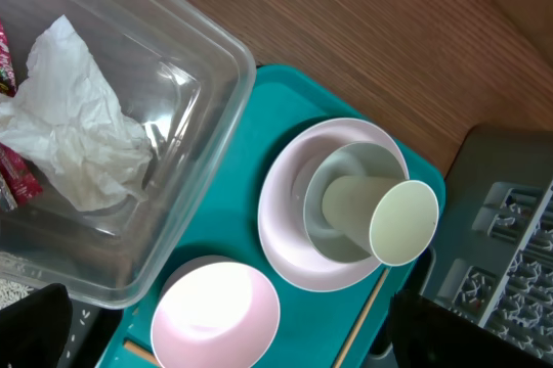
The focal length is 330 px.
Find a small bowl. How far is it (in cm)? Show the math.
Position in the image: (217, 311)
Edge pixels: (156, 311), (279, 311)
Apparent size = 279 - 156 = 123 px
Physical size ~ 11.6 cm
Depth = focal length * physical size / apparent size = 330 * 11.6 / 123 = 31.1 cm
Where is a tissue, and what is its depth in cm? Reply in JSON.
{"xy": [60, 123], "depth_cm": 24.0}
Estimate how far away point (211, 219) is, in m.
0.327
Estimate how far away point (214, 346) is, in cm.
33.5
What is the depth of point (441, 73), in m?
0.391
